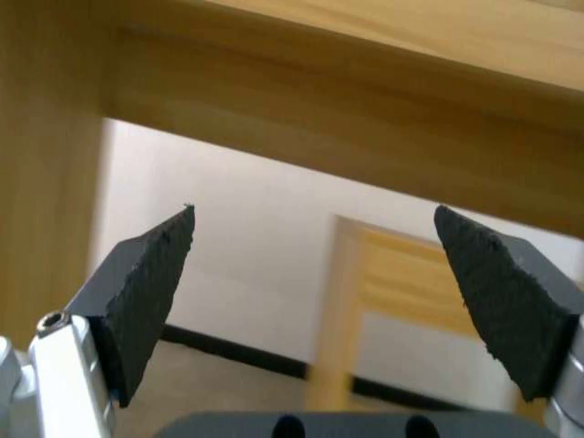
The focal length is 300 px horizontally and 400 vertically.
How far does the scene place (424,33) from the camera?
40.5cm

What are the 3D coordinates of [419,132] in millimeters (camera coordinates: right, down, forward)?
(321, -160, 749)

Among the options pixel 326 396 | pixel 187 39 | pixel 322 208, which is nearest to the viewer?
pixel 326 396

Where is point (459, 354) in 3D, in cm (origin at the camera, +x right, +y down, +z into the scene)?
(62.6, 39.0, 110.2)

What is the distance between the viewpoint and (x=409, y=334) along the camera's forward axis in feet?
3.603

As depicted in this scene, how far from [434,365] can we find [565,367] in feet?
3.933

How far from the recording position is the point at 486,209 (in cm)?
76.7

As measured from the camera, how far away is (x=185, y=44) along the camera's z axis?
28.76 inches

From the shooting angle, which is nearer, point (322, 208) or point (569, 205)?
point (569, 205)

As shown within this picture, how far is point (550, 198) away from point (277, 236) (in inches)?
31.25

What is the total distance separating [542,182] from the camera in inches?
29.92

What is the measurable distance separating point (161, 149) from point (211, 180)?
19.3cm

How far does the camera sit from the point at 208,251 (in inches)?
42.18

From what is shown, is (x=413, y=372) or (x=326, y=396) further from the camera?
(x=413, y=372)

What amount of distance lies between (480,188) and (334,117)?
40.4 cm

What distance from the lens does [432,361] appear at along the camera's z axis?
3.628ft

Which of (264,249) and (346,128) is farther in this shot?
(264,249)

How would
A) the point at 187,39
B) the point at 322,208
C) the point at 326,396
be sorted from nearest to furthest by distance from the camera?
the point at 326,396
the point at 187,39
the point at 322,208

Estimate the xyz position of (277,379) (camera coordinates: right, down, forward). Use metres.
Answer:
(-0.056, 0.442, 1.064)

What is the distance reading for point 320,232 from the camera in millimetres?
1066

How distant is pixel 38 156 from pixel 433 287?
2.566 feet

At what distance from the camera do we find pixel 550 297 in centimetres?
7.5

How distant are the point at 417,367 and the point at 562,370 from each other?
117.8cm
